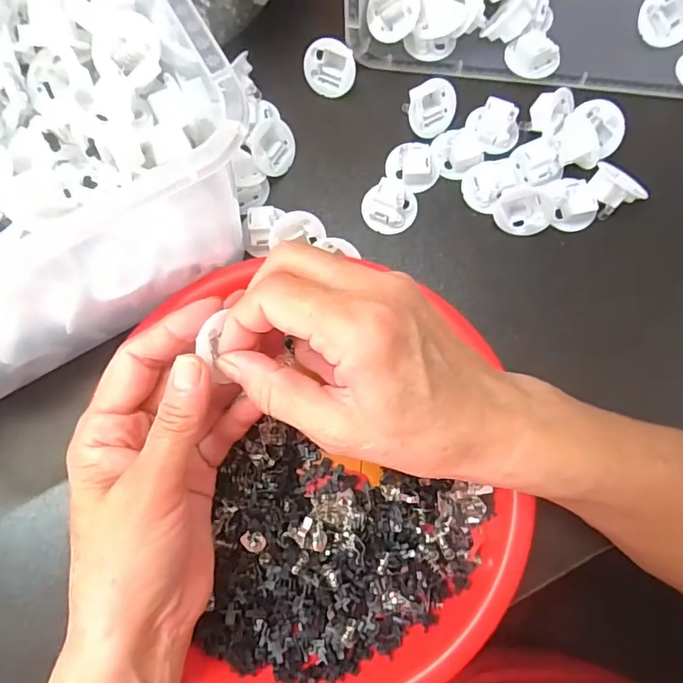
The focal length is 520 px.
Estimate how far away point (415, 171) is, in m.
0.31
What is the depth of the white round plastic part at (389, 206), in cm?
30.9
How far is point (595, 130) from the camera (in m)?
0.29
